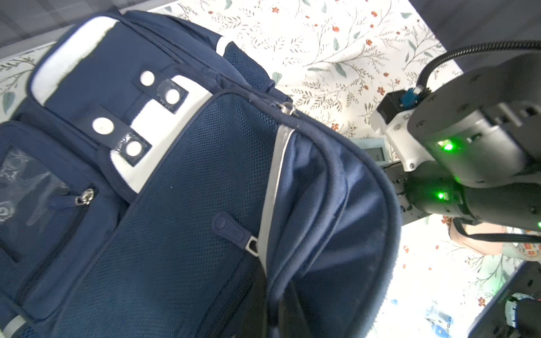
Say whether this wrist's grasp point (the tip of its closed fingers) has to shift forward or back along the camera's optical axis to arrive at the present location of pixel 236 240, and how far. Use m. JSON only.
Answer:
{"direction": "forward", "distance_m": 0.022}

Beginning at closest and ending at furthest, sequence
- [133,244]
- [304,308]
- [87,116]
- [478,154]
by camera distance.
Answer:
[304,308] < [478,154] < [133,244] < [87,116]

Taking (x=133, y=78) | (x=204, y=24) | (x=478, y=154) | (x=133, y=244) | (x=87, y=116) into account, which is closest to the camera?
(x=478, y=154)

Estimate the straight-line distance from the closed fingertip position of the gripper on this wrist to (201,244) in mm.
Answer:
57

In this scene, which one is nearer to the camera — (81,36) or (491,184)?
(491,184)

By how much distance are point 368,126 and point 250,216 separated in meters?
0.32

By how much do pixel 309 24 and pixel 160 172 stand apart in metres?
0.39

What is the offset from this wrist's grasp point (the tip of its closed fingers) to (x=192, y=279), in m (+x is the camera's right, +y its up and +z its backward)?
(-0.051, -0.018, -0.031)

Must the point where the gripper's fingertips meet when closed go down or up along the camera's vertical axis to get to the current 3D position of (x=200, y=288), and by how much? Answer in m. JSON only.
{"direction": "down", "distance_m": 0.021}

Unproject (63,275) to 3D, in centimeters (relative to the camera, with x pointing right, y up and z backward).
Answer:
(-15.3, -7.4, -14.0)

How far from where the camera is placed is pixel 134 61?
191 millimetres

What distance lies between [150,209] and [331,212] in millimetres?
141

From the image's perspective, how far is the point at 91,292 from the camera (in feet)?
0.45

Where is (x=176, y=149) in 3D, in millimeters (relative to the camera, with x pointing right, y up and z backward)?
(-79, 14, -159)

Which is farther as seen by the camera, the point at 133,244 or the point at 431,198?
the point at 431,198

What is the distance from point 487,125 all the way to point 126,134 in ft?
0.90

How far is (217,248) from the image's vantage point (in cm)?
12.3

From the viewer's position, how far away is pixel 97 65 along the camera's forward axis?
0.18m

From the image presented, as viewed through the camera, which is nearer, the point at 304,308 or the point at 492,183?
the point at 304,308

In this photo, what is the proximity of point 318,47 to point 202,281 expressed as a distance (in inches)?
16.04

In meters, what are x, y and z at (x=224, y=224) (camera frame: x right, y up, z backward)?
(-0.030, -0.034, -0.123)

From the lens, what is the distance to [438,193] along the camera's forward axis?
0.625 feet

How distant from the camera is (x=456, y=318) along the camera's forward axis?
11.96 inches

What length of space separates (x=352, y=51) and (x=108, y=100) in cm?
41.0

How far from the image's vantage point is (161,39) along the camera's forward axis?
0.20 metres

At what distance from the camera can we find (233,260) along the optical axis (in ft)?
0.38

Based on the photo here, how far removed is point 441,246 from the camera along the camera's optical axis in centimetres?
32.5
